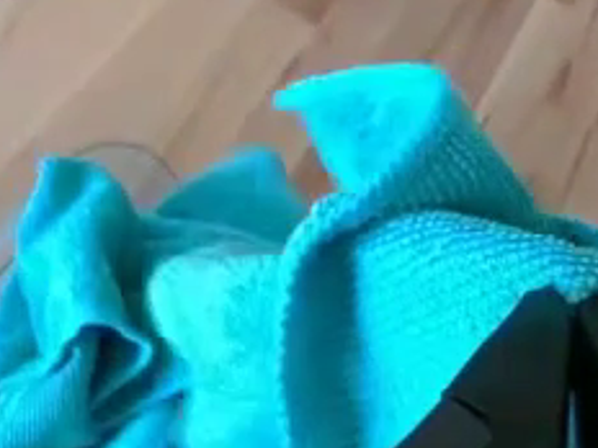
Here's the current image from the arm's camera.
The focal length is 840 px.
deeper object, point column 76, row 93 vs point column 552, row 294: point column 76, row 93
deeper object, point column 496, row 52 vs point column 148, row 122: point column 496, row 52
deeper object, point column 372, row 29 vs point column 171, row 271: point column 372, row 29
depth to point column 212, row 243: 40 cm
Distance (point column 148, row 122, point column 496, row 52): 28 cm
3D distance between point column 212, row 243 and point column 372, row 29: 30 cm
